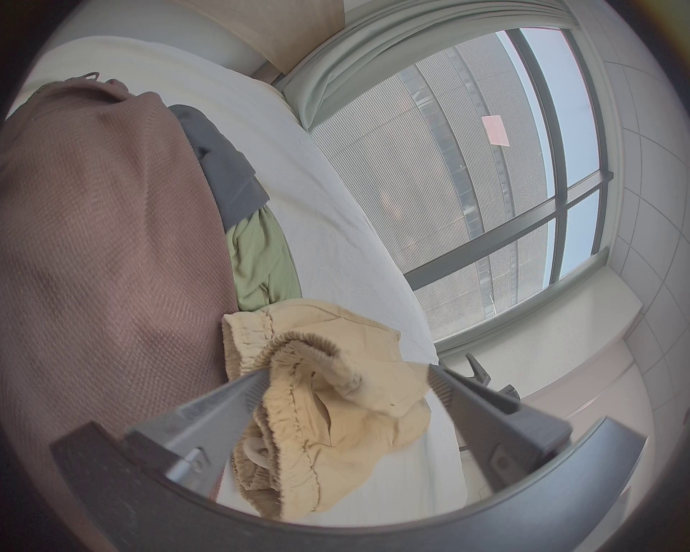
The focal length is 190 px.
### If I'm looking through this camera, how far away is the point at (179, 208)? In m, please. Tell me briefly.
The distance between the lens and the point at (179, 208) is 0.093 m.

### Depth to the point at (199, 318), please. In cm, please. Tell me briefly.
The point at (199, 318) lies at roughly 9.6 cm from the camera.

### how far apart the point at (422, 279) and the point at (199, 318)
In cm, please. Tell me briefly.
The 3D distance between the point at (422, 279) and the point at (199, 318) comes to 152.2 cm.

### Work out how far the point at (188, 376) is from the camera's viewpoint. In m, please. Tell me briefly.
The point at (188, 376) is at a depth of 0.076 m.

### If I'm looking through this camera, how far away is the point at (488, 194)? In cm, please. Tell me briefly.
The point at (488, 194) lies at roughly 107.7 cm from the camera.

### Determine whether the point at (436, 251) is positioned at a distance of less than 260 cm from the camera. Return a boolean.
true

